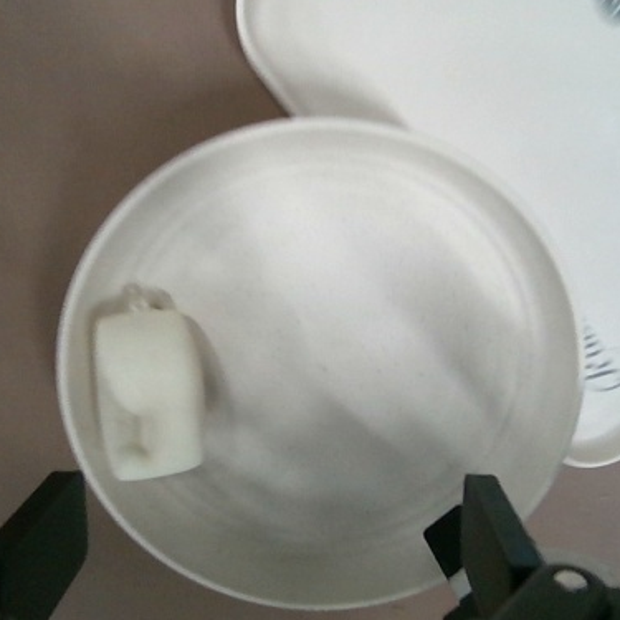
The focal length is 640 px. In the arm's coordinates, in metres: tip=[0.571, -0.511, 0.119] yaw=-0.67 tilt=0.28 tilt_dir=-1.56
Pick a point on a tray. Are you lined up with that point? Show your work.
Tray: pixel (612, 32)
Where the gripper would land: (242, 343)
Error right in the picture ≈ 0.157 m
Error up in the picture ≈ 0.121 m
Picture right, in the arm's axes = (cos(yaw), sin(yaw)) = (cos(-0.67), sin(-0.67)) = (0.784, -0.621)
Picture up, in the arm's axes = (-sin(yaw), cos(yaw)) = (0.621, 0.784)
Move = error right · picture right + error up · picture up = 0.157 · (0.784, -0.621) + 0.121 · (0.621, 0.784) = (0.198, -0.003) m
New position = tip + move = (0.571, -0.511) + (0.198, -0.003) = (0.769, -0.514) m
Length of the move = √(0.198² + (-0.003)²) = 0.198 m
Lined up (within 0.02 m)? 0.198 ≥ 0.02, so no
